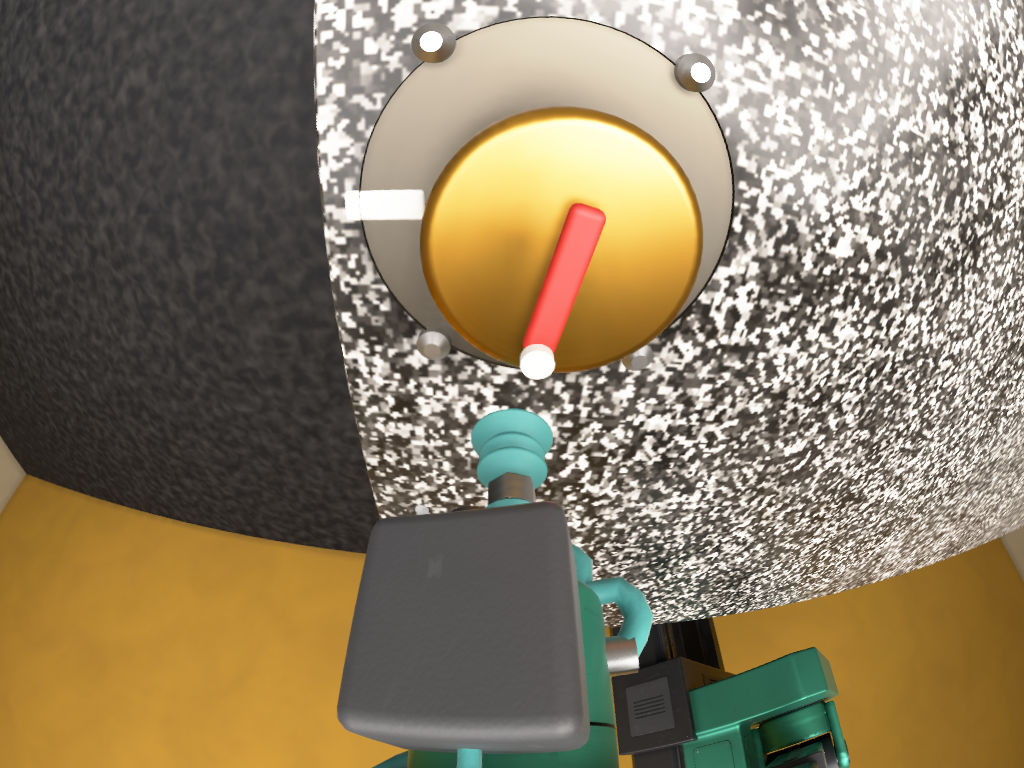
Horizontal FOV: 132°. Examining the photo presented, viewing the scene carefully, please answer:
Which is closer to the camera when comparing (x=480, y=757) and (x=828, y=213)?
(x=480, y=757)

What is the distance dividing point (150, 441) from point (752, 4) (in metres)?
2.124

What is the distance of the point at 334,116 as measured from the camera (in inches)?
4.70

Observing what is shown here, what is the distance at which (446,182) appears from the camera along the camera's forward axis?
8.7cm

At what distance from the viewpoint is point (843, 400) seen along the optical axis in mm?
195

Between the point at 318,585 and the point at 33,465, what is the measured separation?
2308 millimetres

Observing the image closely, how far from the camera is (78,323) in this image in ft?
3.520

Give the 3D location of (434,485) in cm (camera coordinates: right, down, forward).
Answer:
(-4.1, 5.4, 22.9)

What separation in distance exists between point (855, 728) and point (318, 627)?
241.6cm

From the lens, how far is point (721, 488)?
0.236 metres

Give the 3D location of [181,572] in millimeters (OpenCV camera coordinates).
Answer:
(-1583, 903, 1587)

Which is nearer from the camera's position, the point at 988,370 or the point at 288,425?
the point at 988,370

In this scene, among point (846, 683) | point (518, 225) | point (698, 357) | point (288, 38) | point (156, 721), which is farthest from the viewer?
point (846, 683)

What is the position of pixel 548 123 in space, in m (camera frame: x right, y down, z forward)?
(0.007, -0.052, 0.079)

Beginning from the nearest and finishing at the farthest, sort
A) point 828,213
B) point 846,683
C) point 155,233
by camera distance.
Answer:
point 828,213, point 155,233, point 846,683

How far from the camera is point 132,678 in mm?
1110

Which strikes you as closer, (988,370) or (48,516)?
(988,370)

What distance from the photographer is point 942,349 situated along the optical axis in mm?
173

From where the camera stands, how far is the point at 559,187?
3.42 inches

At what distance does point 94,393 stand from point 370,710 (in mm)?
2118

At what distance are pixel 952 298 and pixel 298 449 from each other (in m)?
1.636

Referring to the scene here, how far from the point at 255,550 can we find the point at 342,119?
2.200 metres

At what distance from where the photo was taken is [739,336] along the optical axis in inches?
6.78
